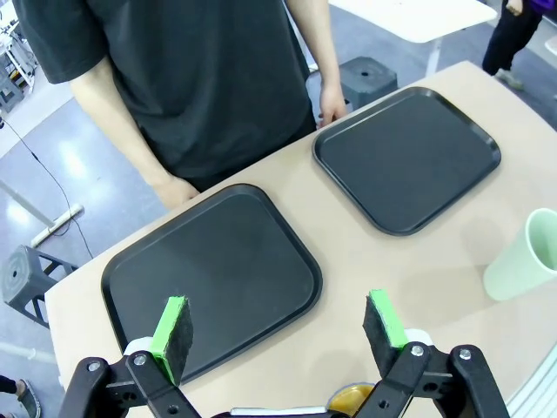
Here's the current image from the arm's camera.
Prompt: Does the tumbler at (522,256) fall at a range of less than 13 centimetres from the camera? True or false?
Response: False.

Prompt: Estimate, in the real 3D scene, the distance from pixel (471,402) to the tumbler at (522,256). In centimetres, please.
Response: 34.0 centimetres.

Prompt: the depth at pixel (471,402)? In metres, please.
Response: 0.066 metres.

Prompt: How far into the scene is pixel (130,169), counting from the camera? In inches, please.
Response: 72.6 inches.

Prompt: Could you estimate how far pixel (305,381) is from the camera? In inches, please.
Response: 15.6 inches.

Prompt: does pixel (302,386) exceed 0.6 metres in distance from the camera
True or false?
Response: False.

